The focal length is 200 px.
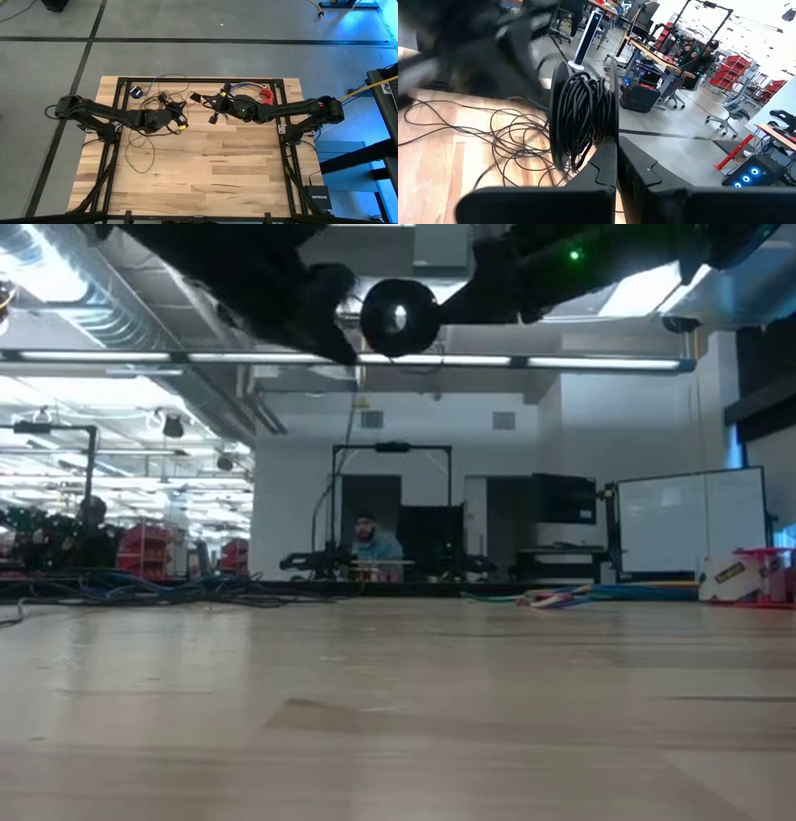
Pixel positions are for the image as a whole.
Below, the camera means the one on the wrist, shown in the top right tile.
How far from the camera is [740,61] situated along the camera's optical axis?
4536mm

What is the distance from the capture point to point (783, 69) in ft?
13.461

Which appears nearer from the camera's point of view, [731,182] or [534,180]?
[534,180]

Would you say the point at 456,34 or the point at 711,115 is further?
the point at 711,115

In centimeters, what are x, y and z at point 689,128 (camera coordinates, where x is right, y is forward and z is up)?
(153.3, 329.7, -29.6)

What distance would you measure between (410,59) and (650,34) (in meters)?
3.780

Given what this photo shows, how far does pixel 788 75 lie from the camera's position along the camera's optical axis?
4.057 metres

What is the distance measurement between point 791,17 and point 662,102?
10.544 ft

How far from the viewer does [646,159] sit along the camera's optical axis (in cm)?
7.5

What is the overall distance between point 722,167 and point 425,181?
301.1cm

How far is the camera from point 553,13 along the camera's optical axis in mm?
217

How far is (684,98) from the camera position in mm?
4639

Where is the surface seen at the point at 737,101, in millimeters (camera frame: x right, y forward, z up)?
(2638, 3724, 163)

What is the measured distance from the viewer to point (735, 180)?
2.207 m

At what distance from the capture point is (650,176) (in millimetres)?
63

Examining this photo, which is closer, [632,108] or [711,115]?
[632,108]

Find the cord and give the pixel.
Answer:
(581, 115)

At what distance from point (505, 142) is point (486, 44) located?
31.2cm
